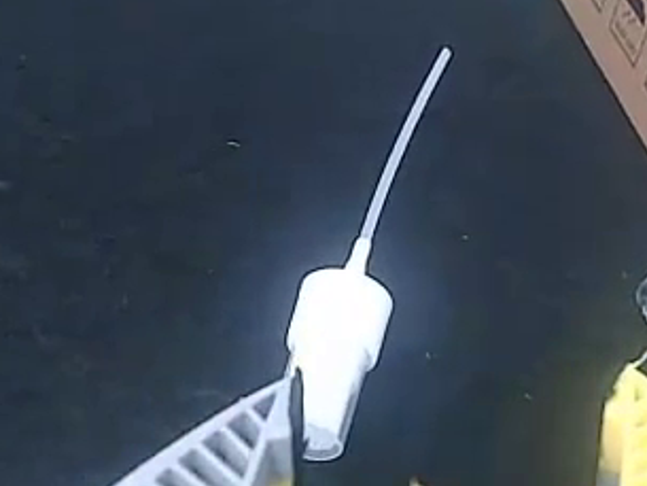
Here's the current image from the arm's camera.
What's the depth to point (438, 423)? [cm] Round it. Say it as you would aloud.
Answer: Twenty-three centimetres
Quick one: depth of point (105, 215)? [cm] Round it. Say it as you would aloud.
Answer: Twenty-six centimetres
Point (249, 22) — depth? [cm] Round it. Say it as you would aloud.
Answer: Thirty-two centimetres
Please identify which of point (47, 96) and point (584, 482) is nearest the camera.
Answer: Point (584, 482)
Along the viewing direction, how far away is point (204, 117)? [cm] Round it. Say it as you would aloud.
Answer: Twenty-nine centimetres
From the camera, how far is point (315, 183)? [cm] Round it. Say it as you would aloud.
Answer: Twenty-eight centimetres
